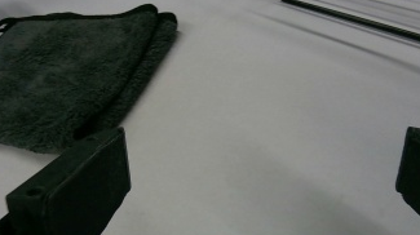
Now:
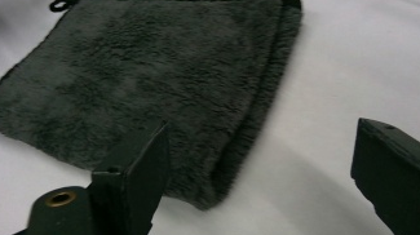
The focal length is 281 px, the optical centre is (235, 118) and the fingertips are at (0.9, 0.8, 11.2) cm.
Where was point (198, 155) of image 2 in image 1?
[65, 117]
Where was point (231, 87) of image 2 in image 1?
[109, 76]
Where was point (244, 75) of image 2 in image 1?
[119, 67]
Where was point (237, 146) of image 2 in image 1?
[106, 115]
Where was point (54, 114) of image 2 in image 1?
out of view
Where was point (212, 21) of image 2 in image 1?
[109, 32]
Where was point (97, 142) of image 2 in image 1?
[5, 119]
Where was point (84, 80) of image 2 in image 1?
[7, 80]
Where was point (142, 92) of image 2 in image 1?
[47, 84]
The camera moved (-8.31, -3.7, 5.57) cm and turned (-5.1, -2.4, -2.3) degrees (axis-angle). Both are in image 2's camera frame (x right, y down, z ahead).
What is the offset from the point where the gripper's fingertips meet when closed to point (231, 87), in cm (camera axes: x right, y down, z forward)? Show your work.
In image 1: (109, 76)
Lens distortion: small
With the camera's turn undone = (109, 76) rotated by (5.1, 2.4, 2.3) degrees = (123, 46)
Shift in x = 123 - 231 = -108 px
Pixels from centre = 123 - 235 = -112 px
Depth = (focal length * move right - pixels from centre * move ahead) / shift = (281 * (-8.31) - (-112) * 5.57) / (-108) = (-2335.11 - (-623.84)) / (-108) = -1711.27 / (-108) = 15.8 cm
Right of the camera = (x - centre x) * depth / focal length = (231 - 235) * 15.8 / 281 = -0.2 cm
Down from the camera = (y - centre y) * depth / focal length = (87 - 118) * 15.8 / 281 = -1.7 cm
Offset = (right, down, depth) - fingertips = (-0.2, -1.7, 15.8) - (0.9, 0.8, 11.2) = (-1.1, -2.5, 4.6) cm
Would closing now pinch that exact spot? no
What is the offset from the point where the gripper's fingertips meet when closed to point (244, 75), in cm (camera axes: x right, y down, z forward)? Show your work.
In image 1: (119, 67)
Lens distortion: small
With the camera's turn undone = (119, 67) rotated by (5.1, 2.4, 2.3) degrees = (133, 37)
Shift in x = 133 - 244 = -111 px
Pixels from centre = 133 - 235 = -102 px
Depth = (focal length * move right - pixels from centre * move ahead) / shift = (281 * (-8.31) - (-102) * 5.57) / (-111) = (-2335.11 - (-568.14)) / (-111) = -1766.97 / (-111) = 15.9 cm
Right of the camera = (x - centre x) * depth / focal length = (244 - 235) * 15.9 / 281 = 0.5 cm
Down from the camera = (y - centre y) * depth / focal length = (75 - 118) * 15.9 / 281 = -2.4 cm
Offset = (right, down, depth) - fingertips = (0.5, -2.4, 15.9) - (0.9, 0.8, 11.2) = (-0.4, -3.2, 4.7) cm
Would closing now pinch that exact spot? no
